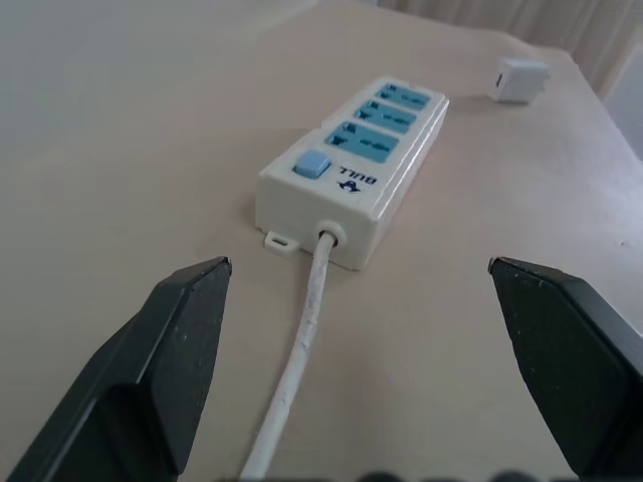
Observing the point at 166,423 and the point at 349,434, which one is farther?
the point at 349,434

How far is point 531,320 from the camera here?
3.30 inches

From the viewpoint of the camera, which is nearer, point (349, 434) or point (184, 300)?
point (184, 300)

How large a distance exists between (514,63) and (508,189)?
181mm

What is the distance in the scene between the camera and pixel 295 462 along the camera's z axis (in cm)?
11.8

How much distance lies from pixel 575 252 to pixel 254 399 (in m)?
0.201

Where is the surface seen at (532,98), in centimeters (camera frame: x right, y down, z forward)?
(21.7, -14.9, 40.5)

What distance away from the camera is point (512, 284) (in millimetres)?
93

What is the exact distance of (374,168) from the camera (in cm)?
19.1

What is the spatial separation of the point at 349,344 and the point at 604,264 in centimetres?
16.7

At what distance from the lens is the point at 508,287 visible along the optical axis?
9.5cm

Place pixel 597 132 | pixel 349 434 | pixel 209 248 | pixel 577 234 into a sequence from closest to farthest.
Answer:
pixel 349 434, pixel 209 248, pixel 577 234, pixel 597 132

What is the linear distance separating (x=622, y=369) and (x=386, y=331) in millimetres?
106

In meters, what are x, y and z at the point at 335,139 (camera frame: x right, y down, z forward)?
(0.007, -0.055, 0.209)

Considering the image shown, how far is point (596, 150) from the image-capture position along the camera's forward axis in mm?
346

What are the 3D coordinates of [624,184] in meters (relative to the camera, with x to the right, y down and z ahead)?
(0.234, -0.045, 0.303)

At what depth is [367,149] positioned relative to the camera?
0.204m

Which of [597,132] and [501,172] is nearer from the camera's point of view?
[501,172]

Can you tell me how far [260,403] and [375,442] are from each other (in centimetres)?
3.9

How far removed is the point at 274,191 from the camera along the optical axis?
0.574ft

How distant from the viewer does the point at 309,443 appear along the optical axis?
0.123 m

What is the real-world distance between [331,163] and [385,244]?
0.053 meters

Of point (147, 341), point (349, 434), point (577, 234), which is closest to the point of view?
point (147, 341)
